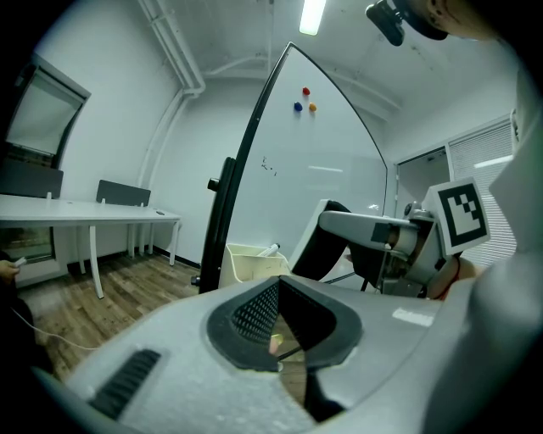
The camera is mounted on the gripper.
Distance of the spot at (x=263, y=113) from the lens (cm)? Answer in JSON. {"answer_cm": 25.3}
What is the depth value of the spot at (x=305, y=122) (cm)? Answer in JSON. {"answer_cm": 32.3}
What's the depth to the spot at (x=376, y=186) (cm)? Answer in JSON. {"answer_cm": 71.0}
